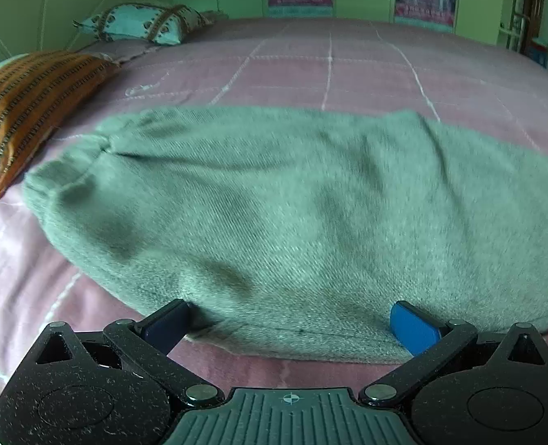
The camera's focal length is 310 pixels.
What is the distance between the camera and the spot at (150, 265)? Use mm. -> Roughly 165 mm.
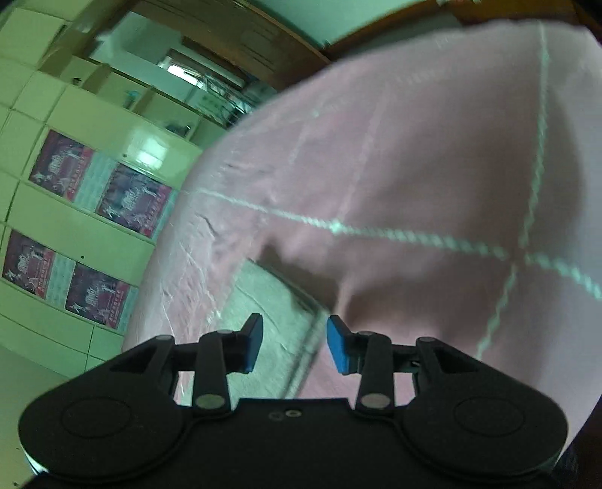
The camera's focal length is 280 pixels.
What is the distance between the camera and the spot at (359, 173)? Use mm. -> Roughly 222 mm.
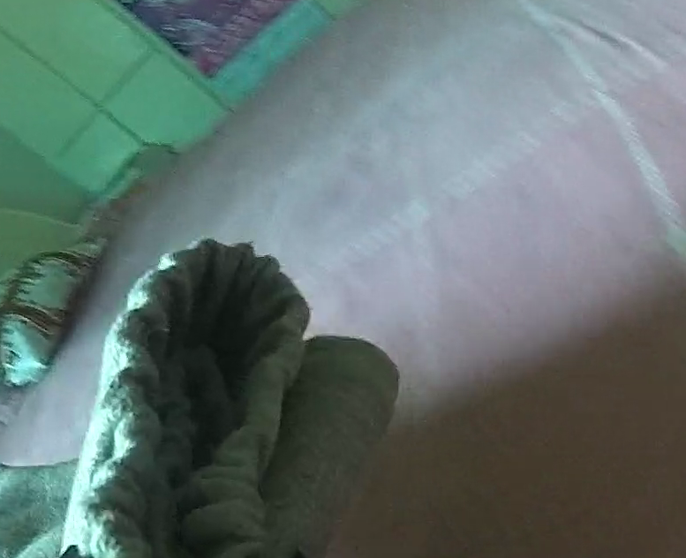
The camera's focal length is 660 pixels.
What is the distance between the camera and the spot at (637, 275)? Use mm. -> Roughly 287 mm.
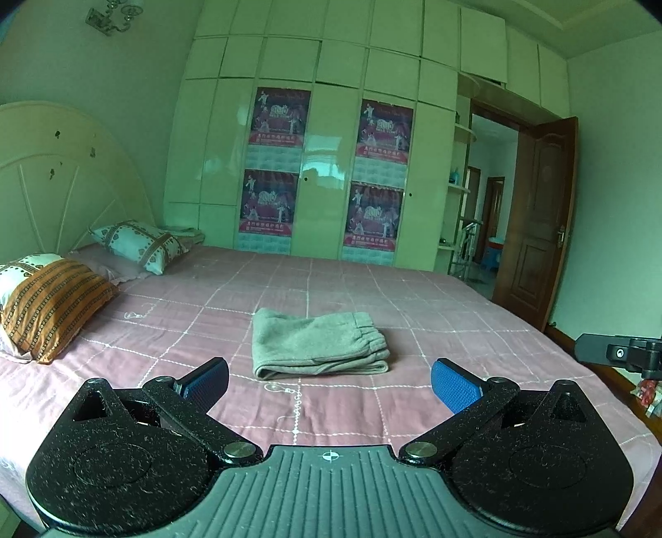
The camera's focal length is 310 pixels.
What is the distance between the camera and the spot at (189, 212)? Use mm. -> Roughly 2033 mm.
